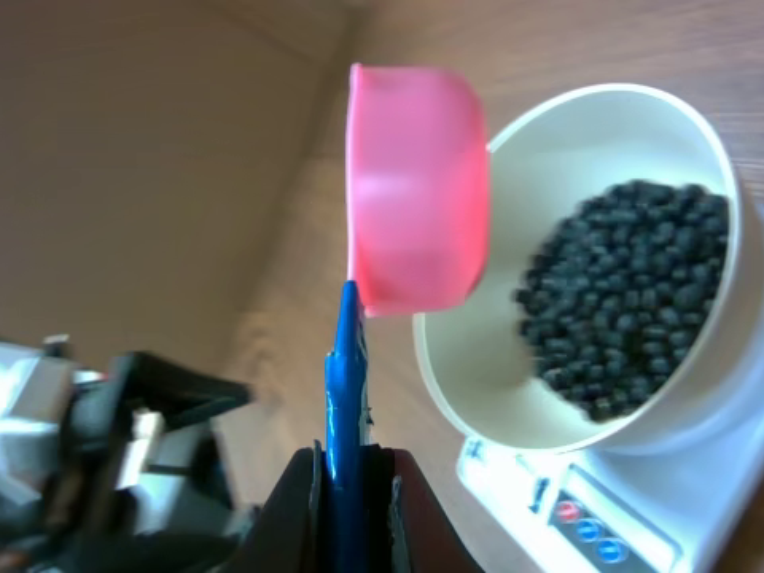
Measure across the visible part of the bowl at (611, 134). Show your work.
True size ≈ 15.1 cm
Opposite edges: (530, 448), (681, 101)
Apparent size = √((681 − 530)² + (448 − 101)²) = 378 px
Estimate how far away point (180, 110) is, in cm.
85.3
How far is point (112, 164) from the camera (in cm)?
84.3
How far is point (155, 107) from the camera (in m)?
0.840
